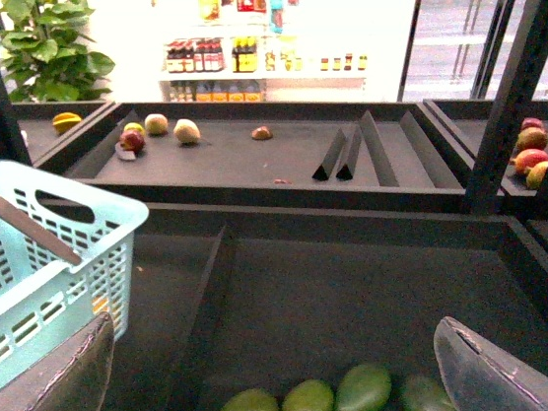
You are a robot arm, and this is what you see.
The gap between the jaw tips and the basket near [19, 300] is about 32.6 centimetres.
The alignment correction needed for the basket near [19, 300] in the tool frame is 20.9 centimetres to the left and 15.1 centimetres down.
